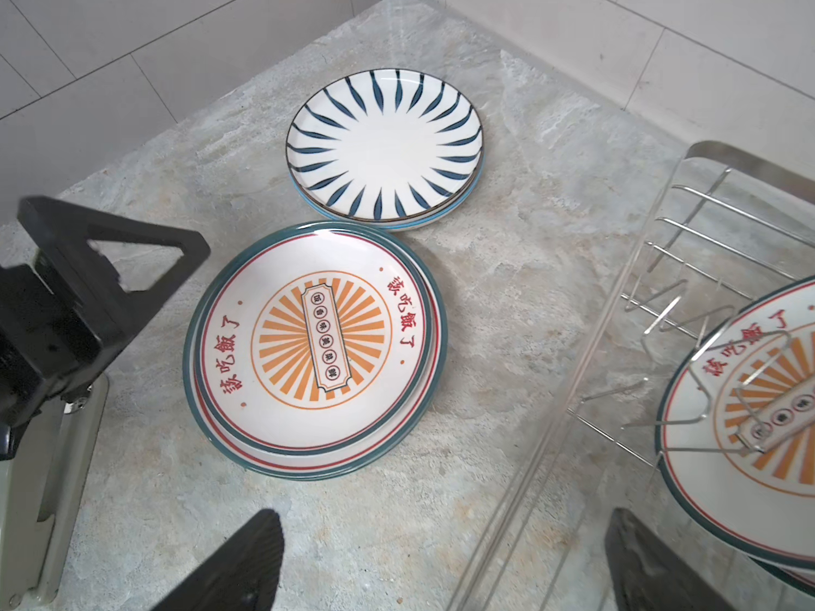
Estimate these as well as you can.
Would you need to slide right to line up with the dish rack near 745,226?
Yes
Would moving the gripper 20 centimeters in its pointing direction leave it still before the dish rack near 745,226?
Yes
